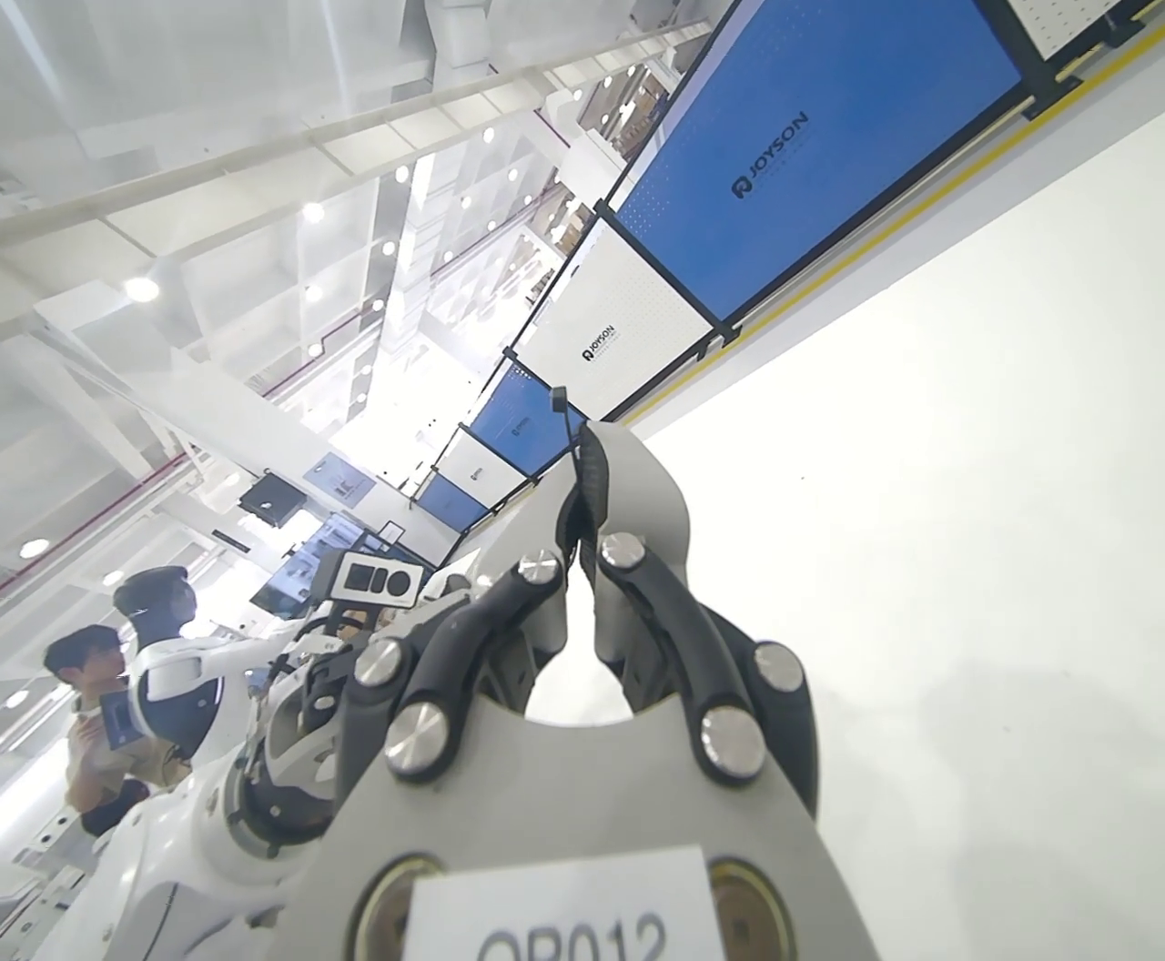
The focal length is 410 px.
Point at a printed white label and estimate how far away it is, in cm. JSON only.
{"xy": [554, 900], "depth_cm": 4.4}
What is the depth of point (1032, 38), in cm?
123.1
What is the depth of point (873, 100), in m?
1.423
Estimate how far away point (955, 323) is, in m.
0.300
